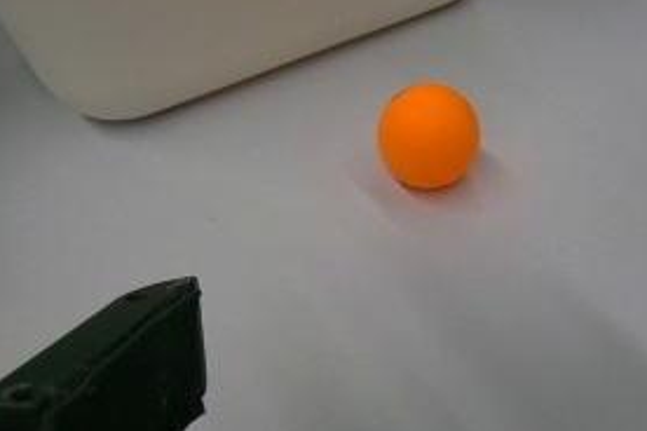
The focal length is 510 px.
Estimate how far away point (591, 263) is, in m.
0.184
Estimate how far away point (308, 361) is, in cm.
16.0
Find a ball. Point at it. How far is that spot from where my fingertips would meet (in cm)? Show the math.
Where the fingertips would meet: at (440, 284), depth: about 11.2 cm
Ball: at (427, 137), depth: about 18.5 cm
Ahead = object depth - fingertip depth = 18.5 - 11.2 = 7.3 cm
Right of the fingertips: about 0.1 cm
Down from the fingertips: about -4.9 cm
Distance = sqrt(ahead^2 + right^2 + down^2) = sqrt(7.3^2 + 0.1^2 + (-4.9)^2) = 8.8 cm
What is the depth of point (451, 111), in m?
0.186
